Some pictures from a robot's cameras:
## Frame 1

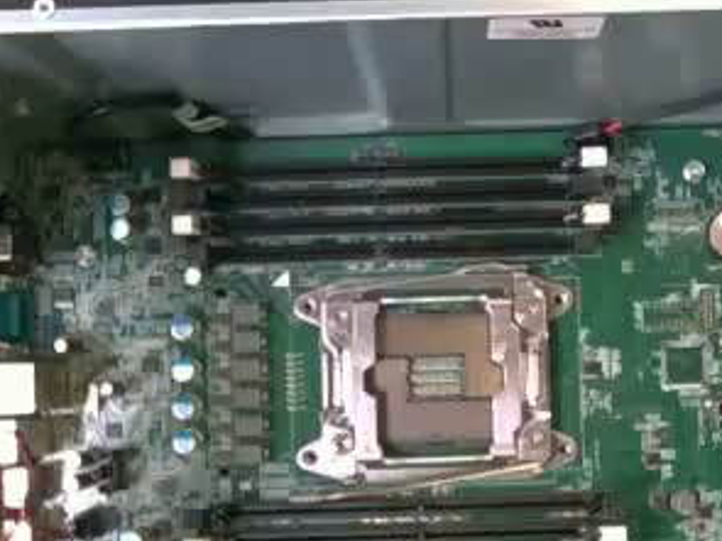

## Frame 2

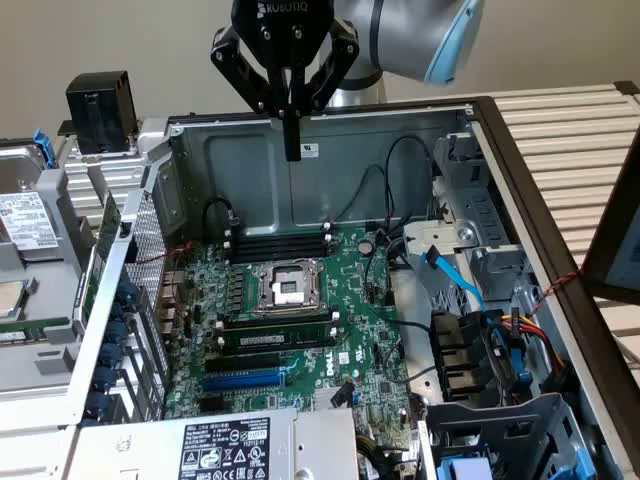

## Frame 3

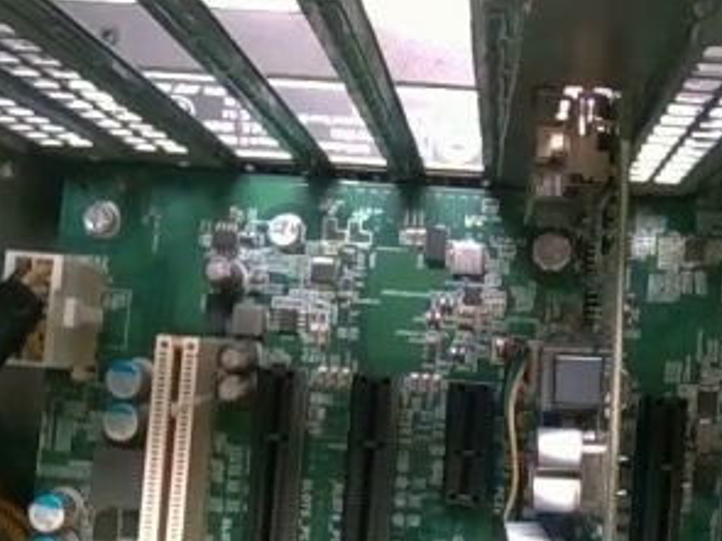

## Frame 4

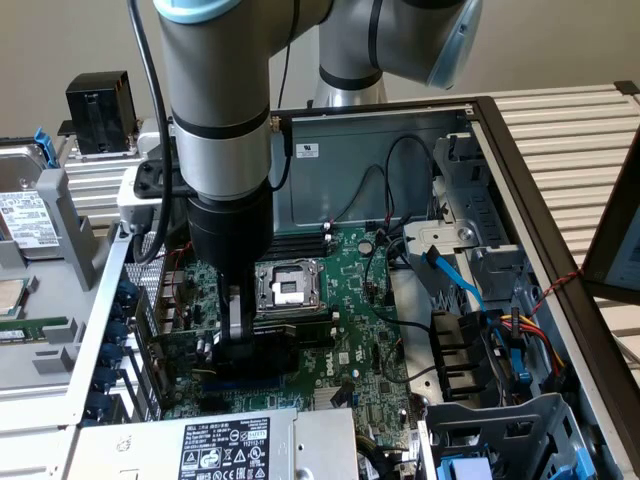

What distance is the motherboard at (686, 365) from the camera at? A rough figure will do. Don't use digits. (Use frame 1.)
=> thirty-four centimetres
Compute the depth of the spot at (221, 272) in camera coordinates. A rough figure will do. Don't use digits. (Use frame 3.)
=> twenty-two centimetres
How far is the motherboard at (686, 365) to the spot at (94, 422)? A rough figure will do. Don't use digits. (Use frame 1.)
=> twenty-two centimetres
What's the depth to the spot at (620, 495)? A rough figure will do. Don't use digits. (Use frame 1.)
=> thirty-four centimetres
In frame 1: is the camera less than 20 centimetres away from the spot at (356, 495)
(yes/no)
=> no
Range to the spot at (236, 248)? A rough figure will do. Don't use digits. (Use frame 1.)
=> thirty-seven centimetres
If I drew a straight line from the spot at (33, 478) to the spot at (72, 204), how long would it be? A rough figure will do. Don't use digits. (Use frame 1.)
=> ten centimetres
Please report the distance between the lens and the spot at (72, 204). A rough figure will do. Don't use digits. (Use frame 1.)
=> thirty-eight centimetres
